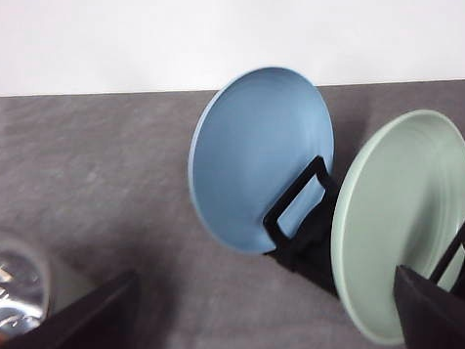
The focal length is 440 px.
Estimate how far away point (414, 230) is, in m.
0.424
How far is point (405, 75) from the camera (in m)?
0.656
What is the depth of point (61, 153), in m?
0.766
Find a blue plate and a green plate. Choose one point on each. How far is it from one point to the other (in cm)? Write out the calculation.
Blue plate: pixel (264, 126), depth ≈ 49.1 cm
Green plate: pixel (405, 201), depth ≈ 41.4 cm
Offset across the image ≈ 15.5 cm
Depth offset = 49.1 − 41.4 = 7.7 cm
Distance = √(offset across the image² + depth offset²) = √(15.5² + 7.7²) = 17.3 cm
